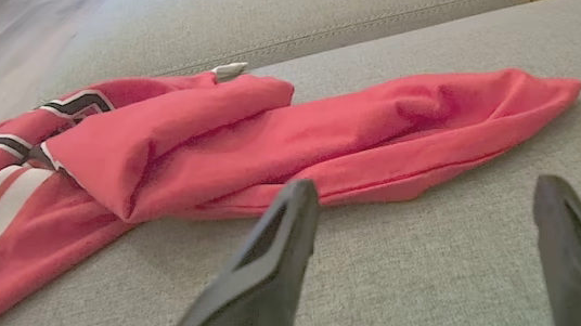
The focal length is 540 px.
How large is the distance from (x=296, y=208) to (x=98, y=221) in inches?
6.94

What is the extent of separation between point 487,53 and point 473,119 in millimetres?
101

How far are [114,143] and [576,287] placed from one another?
0.659 feet

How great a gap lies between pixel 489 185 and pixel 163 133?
0.453 ft

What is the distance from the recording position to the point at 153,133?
23.8cm

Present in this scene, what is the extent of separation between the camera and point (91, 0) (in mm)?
2459

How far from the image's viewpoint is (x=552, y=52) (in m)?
0.30

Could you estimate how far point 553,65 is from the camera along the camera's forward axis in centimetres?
28.1

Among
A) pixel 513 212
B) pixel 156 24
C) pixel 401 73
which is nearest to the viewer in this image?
pixel 513 212

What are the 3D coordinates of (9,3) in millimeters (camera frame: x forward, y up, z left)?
(2891, 769, 1322)

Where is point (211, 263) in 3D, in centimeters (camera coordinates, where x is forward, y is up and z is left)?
(22.3, -4.0, 3.0)

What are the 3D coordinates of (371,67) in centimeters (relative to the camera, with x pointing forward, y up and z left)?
(34.5, 6.2, -5.2)

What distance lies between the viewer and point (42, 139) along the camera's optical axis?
0.972 feet

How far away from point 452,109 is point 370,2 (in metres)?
0.34

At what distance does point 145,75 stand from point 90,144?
1.132ft

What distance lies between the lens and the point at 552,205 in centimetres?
8.9

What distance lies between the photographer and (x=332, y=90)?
327mm

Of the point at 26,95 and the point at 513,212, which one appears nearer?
the point at 513,212

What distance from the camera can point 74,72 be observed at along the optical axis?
1.998 feet

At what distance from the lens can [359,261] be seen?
7.88 inches

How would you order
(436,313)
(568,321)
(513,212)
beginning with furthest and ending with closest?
(513,212) > (436,313) > (568,321)

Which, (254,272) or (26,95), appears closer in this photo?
(254,272)

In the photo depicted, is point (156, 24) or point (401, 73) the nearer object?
point (401, 73)
